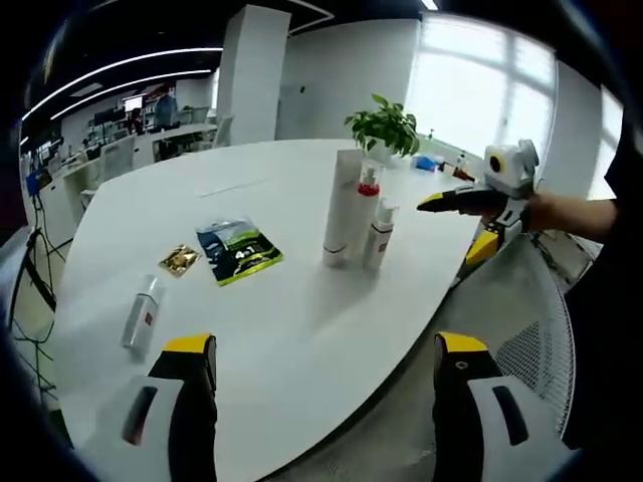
Operator: Tell me the distance between the camera and the table @ x=302, y=312.
Robot: about 10.7 in
Operator: depth check: pixel x=301, y=68 vs pixel x=433, y=329, which is farther
Robot: pixel x=301, y=68
Operator: Tell me which of pixel x=215, y=280 and pixel x=447, y=182 is more distant from the lens.
Robot: pixel x=447, y=182
Operator: How much depth separates pixel x=373, y=375 from pixel x=284, y=310?
Robot: about 2.4 in
